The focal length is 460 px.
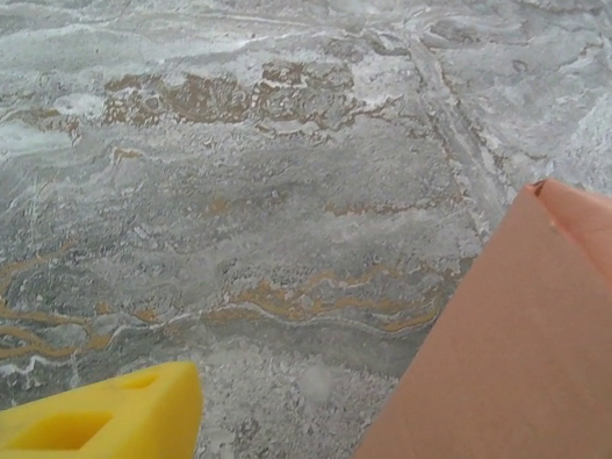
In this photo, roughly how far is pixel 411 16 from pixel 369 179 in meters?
0.140

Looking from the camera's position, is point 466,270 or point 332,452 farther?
point 466,270

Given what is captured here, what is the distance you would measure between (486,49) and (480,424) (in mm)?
282

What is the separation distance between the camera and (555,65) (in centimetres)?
31.3

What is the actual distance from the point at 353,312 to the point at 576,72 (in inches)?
10.81

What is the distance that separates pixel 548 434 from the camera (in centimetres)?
6.3

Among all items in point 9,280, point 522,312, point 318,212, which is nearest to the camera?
point 522,312

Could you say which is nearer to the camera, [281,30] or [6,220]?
[6,220]

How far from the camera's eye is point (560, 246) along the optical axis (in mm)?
64

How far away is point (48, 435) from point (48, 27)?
17.8 cm

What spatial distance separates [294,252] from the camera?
178 mm

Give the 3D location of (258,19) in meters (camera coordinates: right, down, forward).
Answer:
(-0.025, -0.109, 0.234)

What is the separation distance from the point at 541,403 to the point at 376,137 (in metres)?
0.174

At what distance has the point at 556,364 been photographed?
0.059m

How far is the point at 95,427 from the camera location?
75 mm

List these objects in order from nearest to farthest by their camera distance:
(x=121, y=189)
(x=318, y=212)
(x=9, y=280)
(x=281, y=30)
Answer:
(x=9, y=280) < (x=121, y=189) < (x=318, y=212) < (x=281, y=30)

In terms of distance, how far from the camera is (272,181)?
19.0 centimetres

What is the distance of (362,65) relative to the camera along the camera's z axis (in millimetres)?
244

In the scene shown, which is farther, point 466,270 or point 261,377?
point 466,270

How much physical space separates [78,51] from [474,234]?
191 millimetres

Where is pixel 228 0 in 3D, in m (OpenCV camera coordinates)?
(-0.040, -0.118, 0.233)

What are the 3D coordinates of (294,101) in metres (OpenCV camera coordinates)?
(-0.005, -0.061, 0.215)

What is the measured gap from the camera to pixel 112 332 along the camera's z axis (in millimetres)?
145
